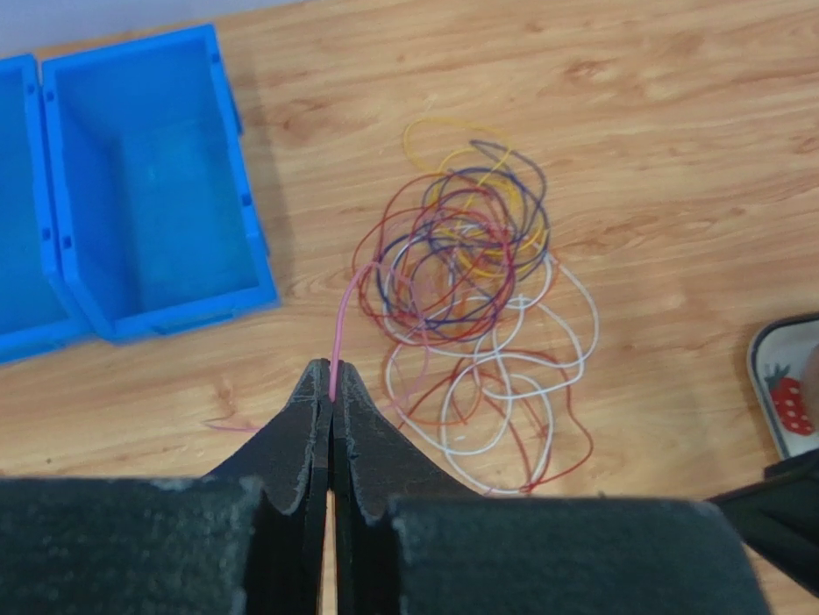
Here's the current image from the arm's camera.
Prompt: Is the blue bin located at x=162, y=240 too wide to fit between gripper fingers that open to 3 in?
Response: Yes

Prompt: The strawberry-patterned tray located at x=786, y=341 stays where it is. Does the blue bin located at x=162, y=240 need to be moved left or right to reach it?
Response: Right

